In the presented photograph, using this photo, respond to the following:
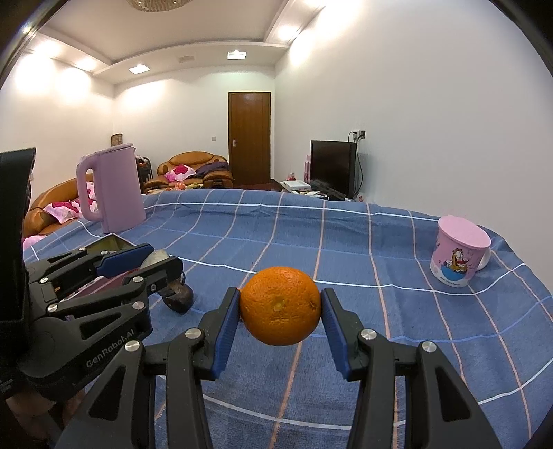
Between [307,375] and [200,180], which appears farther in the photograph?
[200,180]

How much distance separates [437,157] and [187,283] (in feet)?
3.971

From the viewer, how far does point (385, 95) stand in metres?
1.070

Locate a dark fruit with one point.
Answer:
(178, 296)

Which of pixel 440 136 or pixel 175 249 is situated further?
pixel 440 136

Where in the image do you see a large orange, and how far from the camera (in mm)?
[280,306], 101 mm

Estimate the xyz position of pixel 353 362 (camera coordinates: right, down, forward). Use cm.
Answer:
(2.7, 4.5, 6.4)

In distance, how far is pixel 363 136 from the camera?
1438 mm

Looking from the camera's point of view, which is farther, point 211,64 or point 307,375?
point 211,64

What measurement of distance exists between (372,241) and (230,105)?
436.0 cm

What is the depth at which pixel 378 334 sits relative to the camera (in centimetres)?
7.2

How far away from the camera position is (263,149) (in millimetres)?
4170

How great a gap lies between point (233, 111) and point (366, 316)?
4.466 meters

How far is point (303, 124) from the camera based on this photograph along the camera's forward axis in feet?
8.339

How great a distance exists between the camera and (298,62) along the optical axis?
2288 mm

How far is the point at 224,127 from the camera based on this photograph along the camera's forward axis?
3754mm

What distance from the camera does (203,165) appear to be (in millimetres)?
3352

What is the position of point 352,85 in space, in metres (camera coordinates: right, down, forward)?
(0.623, -1.291, 1.379)

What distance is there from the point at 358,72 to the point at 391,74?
41.7cm
